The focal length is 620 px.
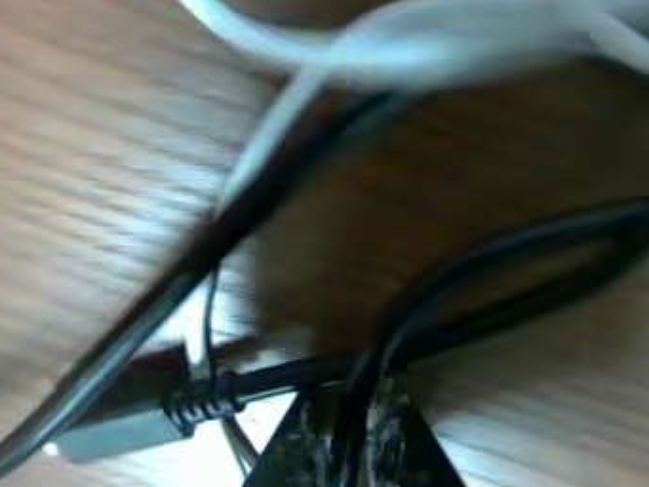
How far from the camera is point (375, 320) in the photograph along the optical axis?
0.297 ft

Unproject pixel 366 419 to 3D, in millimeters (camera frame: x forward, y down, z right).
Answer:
(87, 25, 6)

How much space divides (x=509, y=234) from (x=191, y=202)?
0.044 meters

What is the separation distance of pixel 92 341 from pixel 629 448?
0.277ft

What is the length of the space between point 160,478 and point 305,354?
0.036 metres

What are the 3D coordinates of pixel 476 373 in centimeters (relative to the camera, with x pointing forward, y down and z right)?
(9.1, 1.9, 2.3)

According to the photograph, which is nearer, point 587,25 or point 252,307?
point 587,25

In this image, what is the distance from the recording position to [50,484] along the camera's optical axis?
11.1cm

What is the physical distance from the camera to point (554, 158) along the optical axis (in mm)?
79

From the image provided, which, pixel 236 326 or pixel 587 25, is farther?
pixel 236 326

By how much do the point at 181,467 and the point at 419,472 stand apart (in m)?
0.052

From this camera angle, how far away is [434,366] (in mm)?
92

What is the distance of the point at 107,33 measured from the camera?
8.1 cm

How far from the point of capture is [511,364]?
9.0 cm

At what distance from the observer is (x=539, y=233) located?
0.079 meters

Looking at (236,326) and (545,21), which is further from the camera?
(236,326)

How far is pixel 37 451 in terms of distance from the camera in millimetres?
104

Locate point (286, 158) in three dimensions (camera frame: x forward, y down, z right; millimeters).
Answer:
(84, -11, -5)

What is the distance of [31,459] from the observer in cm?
11.0

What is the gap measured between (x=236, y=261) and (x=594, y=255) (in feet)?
0.162

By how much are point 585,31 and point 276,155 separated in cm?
4.1
